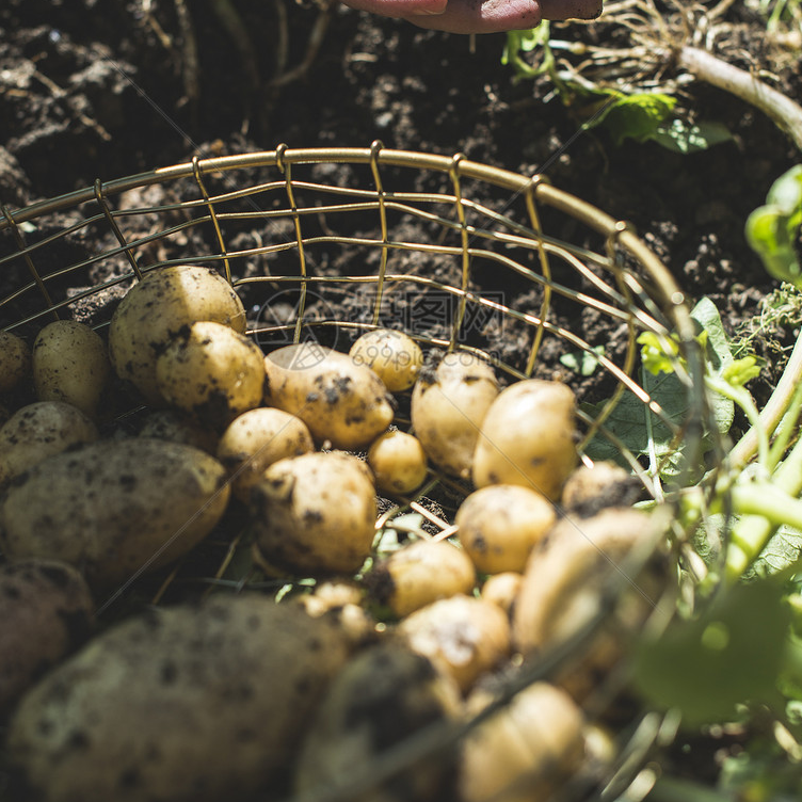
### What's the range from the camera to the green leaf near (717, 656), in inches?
Roughly 12 inches.

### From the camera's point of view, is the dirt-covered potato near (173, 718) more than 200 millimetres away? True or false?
True.

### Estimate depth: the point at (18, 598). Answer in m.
Roughly 0.39 metres.

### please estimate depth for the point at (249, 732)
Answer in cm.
Roughly 35 centimetres.

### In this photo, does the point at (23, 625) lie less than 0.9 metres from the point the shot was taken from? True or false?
True.

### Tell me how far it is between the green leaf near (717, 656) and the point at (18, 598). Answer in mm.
Roughly 250 millimetres.

